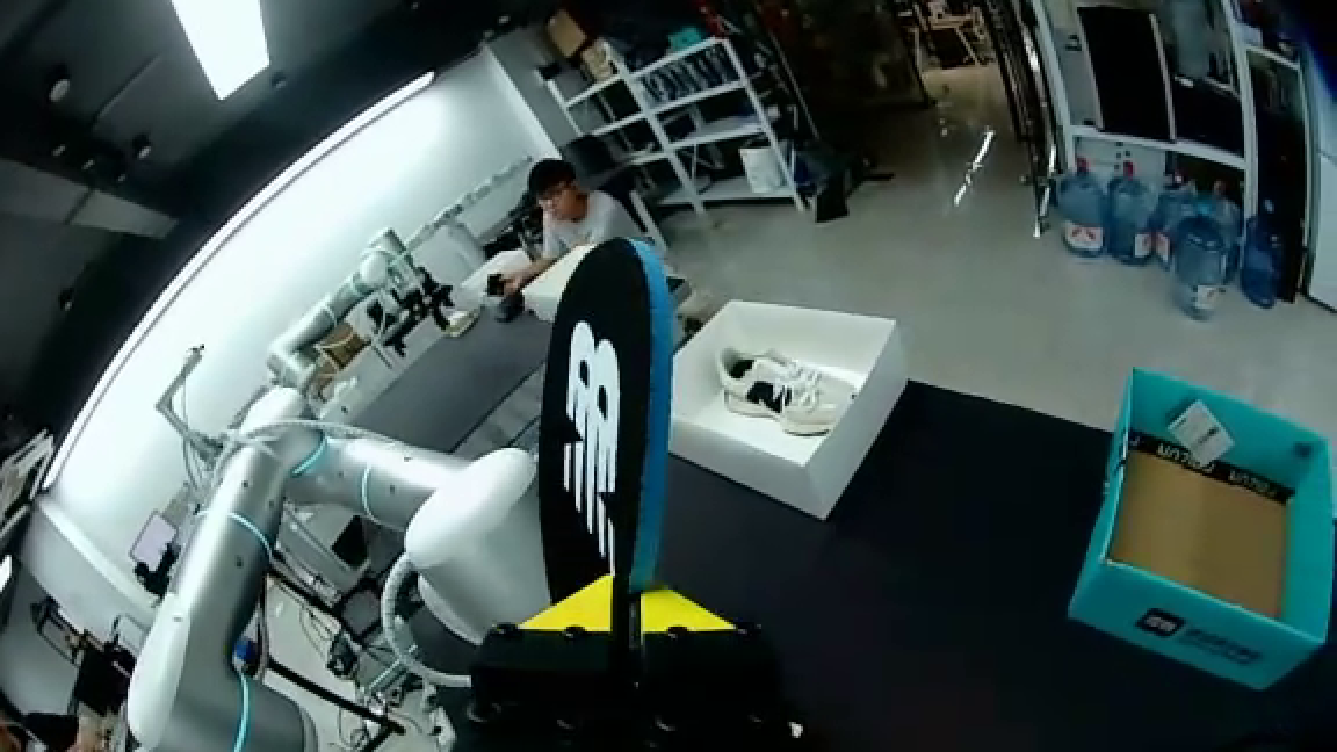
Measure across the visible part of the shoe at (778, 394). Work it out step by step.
Actual span: about 10.7 cm
Edge pixels: (771, 417), (790, 360)
Apparent span = sqrt((790 - 771)^2 + (417 - 360)^2) = 60 px
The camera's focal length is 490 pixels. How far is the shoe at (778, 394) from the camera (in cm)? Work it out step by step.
Depth = focal length * actual span / apparent span = 490 * 10.7 / 60 = 87.4 cm
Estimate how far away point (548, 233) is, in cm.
216.2
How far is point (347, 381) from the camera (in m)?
3.652
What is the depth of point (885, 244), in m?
2.492
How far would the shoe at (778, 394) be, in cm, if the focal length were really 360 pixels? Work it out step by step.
Depth = focal length * actual span / apparent span = 360 * 10.7 / 60 = 64.2 cm
